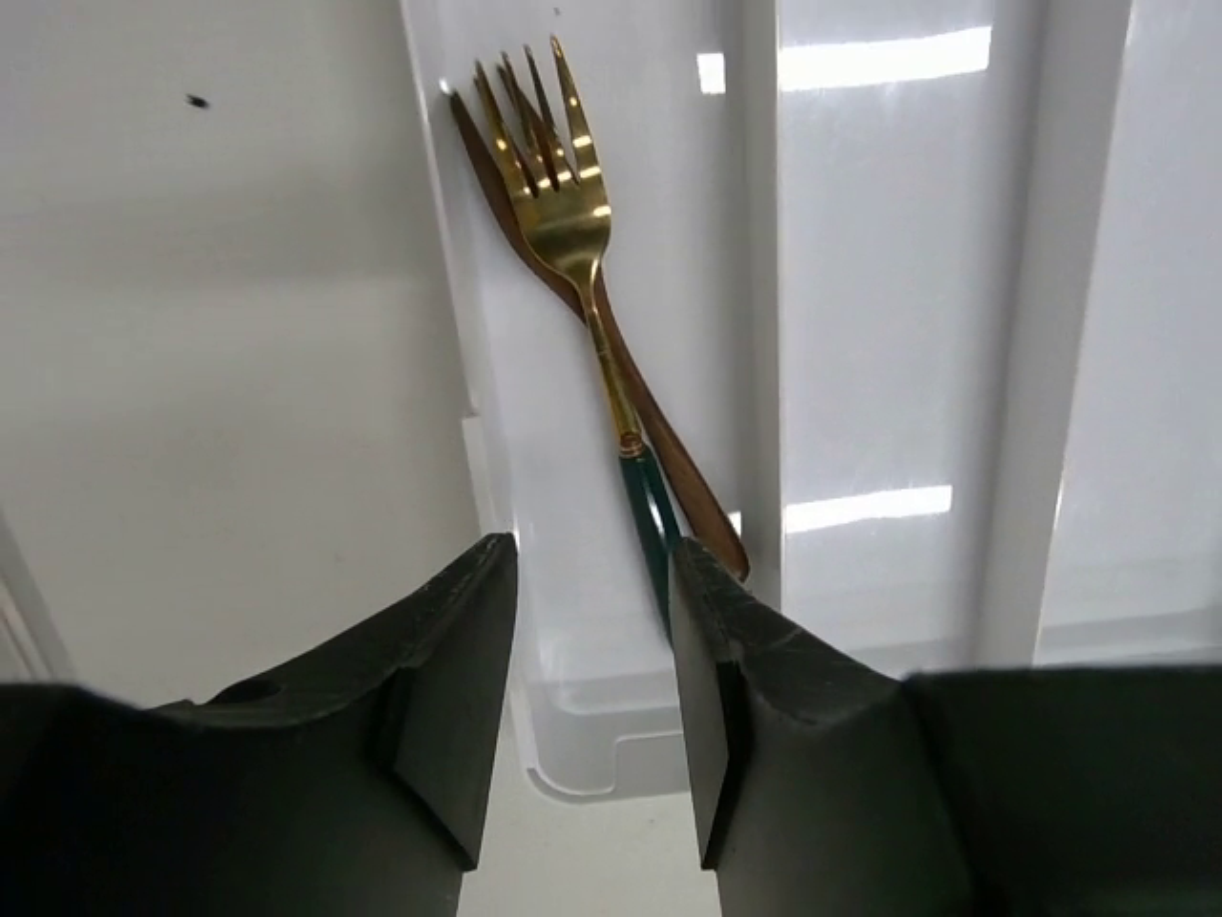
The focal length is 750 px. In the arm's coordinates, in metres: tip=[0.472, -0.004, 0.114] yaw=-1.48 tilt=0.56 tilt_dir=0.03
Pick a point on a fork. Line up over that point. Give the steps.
Fork: pixel (558, 191)
Going straight down, the gripper lands at: (587, 431)
Gap right in the image ≈ -0.006 m
Gap up in the image ≈ 0.069 m
Image right, in the arm's axes = (cos(yaw), sin(yaw)) = (cos(-1.48), sin(-1.48)) = (0.091, -0.996)
Image up, in the arm's axes = (-sin(yaw), cos(yaw)) = (0.996, 0.091)
Move = gap right · image right + gap up · image up = -0.006 · (0.091, -0.996) + 0.069 · (0.996, 0.091) = (0.068, 0.012) m
Target = tip + move = (0.472, -0.004) + (0.068, 0.012) = (0.540, 0.008) m
Length of the move = √(0.068² + 0.012²) = 0.069 m
Already lined up (within 0.02 m)? 0.069 ≥ 0.02, so no
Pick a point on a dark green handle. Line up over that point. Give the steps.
Dark green handle: pixel (655, 520)
Going straight down, the gripper lands at: (587, 431)
Gap right in the image ≈ 0.021 m
Gap up in the image ≈ -0.026 m
Image right, in the arm's axes = (cos(yaw), sin(yaw)) = (cos(-1.48), sin(-1.48)) = (0.091, -0.996)
Image up, in the arm's axes = (-sin(yaw), cos(yaw)) = (0.996, 0.091)
Move = gap right · image right + gap up · image up = 0.021 · (0.091, -0.996) + (-0.026) · (0.996, 0.091) = (-0.024, -0.023) m
Target = tip + move = (0.472, -0.004) + (-0.024, -0.023) = (0.448, -0.027) m
Length of the move = √((-0.024)² + (-0.023)²) = 0.033 m
Already lined up (within 0.02 m)? 0.033 ≥ 0.02, so no
